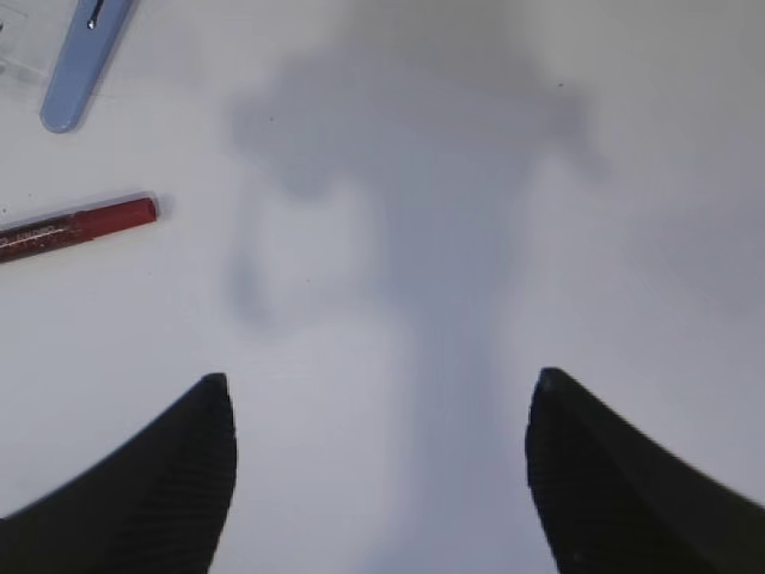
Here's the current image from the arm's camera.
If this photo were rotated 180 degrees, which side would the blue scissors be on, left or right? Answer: right
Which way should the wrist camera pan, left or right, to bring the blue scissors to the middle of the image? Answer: left
